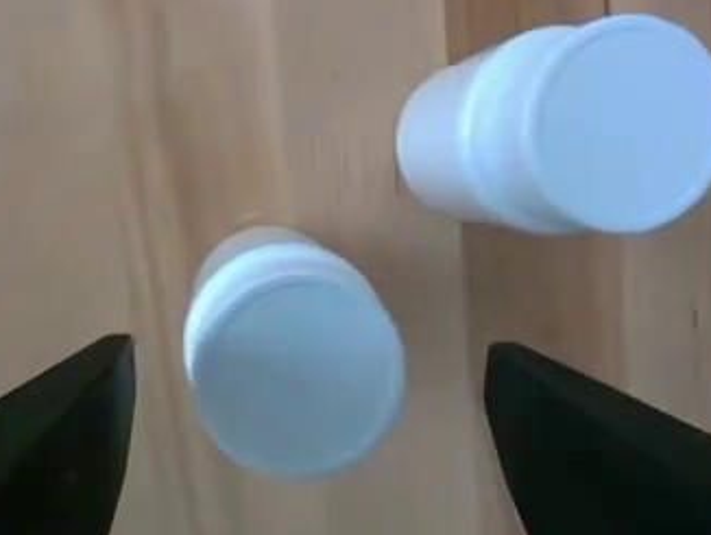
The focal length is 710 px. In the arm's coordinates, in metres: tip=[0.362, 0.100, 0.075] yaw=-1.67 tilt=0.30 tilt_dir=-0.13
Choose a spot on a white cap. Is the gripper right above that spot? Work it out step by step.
White cap: at (293, 348)
Where the gripper would land: (320, 372)
Error right in the image ≈ -0.004 m
Error up in the image ≈ 0.005 m
Image right, in the arm's axes = (cos(yaw), sin(yaw)) = (cos(-1.67), sin(-1.67)) = (-0.099, -0.995)
Image up, in the arm's axes = (-sin(yaw), cos(yaw)) = (0.995, -0.099)
Move = error right × image right + error up × image up = -0.004 × (-0.099, -0.995) + 0.005 × (0.995, -0.099) = (0.005, 0.003) m
Goal = tip + move = (0.362, 0.100) + (0.005, 0.003) = (0.367, 0.103) m
Length of the move = √(0.005² + 0.003²) = 0.006 m
Lined up (within 0.02 m)? 0.006 < 0.02, so yes
